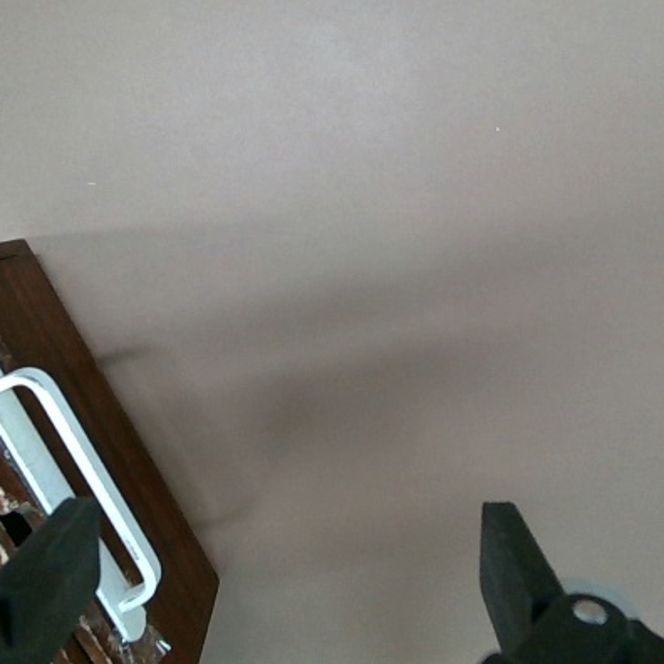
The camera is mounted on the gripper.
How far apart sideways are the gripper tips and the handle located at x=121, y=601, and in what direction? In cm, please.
12.4 cm left.
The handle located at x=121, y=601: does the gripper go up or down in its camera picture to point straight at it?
Down.
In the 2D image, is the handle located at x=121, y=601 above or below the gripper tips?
Below.
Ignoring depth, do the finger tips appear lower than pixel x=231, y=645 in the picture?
No.
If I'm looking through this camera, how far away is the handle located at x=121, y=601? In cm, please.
41.9 cm.
